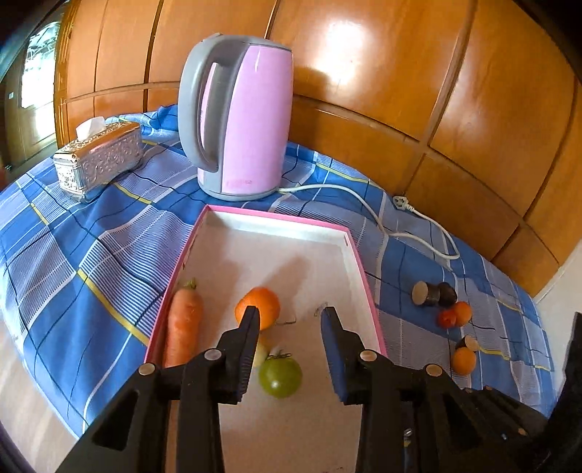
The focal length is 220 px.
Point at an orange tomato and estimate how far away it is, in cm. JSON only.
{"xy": [261, 298], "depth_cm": 17.2}
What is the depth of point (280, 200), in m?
0.326
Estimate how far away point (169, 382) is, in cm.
6.2
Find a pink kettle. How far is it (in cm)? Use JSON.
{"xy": [235, 96], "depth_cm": 21.2}
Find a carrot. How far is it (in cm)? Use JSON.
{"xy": [186, 307], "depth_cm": 15.8}
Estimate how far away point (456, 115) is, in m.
0.294
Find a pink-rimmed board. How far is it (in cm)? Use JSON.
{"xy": [235, 250], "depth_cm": 25.0}
